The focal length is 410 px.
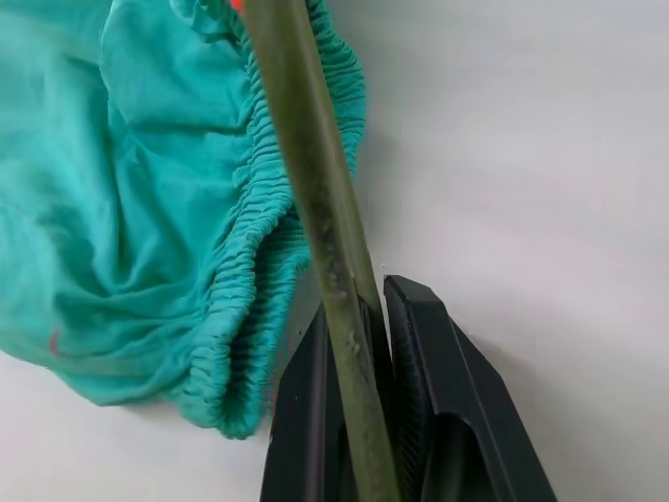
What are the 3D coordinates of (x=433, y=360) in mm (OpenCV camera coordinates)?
(16, 17, 65)

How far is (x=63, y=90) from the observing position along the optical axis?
0.448 ft

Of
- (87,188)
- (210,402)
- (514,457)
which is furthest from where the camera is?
(87,188)

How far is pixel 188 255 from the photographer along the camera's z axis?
0.111 metres

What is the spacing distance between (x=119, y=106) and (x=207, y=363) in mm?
84

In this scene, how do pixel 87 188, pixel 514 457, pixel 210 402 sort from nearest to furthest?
pixel 514 457
pixel 210 402
pixel 87 188

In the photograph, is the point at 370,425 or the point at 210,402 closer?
the point at 370,425

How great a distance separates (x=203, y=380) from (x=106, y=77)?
0.097 metres

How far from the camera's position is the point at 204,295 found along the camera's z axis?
10.3 cm

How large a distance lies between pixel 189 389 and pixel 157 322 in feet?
0.066

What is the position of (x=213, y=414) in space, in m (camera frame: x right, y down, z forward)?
(-0.025, 0.036, 0.090)

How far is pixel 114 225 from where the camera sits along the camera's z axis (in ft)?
0.379

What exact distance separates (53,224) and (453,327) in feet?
0.374

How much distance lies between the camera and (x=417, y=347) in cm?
6.7

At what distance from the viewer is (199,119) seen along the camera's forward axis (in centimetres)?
11.8

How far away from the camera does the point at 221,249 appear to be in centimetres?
10.5

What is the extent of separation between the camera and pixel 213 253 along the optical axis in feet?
0.349

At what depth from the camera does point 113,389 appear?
0.341 ft

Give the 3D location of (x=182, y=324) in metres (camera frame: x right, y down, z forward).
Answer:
(-0.036, 0.018, 0.102)

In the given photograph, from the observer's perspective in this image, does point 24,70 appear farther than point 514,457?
Yes

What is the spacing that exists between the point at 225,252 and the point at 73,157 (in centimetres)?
6.9

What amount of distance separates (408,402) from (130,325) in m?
0.074

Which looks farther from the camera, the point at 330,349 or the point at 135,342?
the point at 135,342
